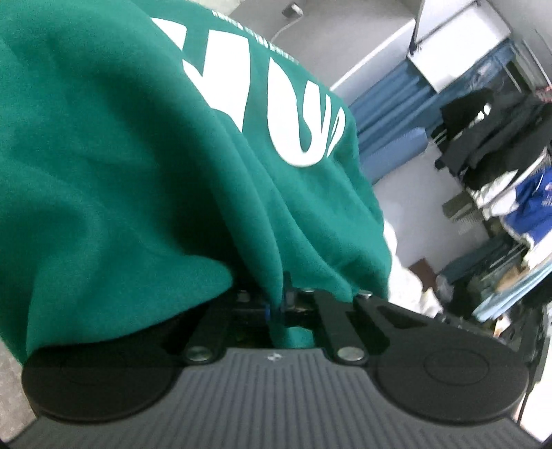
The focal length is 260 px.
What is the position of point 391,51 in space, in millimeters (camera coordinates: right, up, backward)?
(649, 918, -1109)

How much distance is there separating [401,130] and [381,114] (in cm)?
20.7

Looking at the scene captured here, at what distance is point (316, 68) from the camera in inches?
44.09

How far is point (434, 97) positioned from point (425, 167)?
22.16 inches

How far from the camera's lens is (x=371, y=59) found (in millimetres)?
1029

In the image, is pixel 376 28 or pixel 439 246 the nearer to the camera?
pixel 376 28

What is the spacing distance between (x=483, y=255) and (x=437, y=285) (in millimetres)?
561

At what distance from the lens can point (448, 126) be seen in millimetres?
1328

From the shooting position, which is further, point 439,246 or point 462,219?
point 439,246

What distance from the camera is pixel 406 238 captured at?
202.5 cm

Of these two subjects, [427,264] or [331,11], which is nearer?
[331,11]

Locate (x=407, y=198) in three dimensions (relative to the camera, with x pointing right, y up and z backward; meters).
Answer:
(1.089, 0.148, -1.920)

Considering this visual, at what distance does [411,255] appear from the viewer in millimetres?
2049

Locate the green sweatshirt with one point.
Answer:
[145, 166]

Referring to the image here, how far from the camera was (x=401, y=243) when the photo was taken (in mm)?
2059

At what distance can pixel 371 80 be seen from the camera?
4.751ft

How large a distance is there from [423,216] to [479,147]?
1084mm

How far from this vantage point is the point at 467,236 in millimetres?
1759
